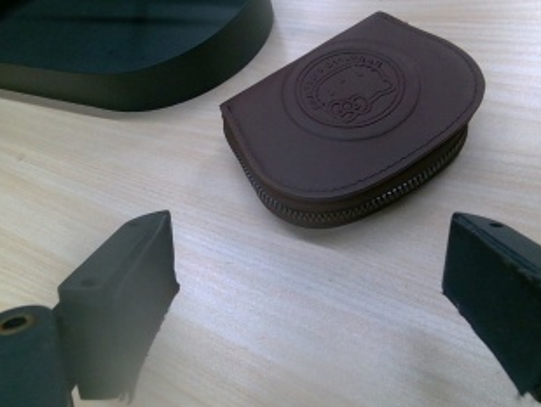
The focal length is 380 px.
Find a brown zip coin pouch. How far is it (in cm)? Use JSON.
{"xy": [346, 128], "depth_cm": 15.8}
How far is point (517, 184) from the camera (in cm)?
15.8
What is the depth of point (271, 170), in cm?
15.5
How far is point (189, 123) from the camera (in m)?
0.220
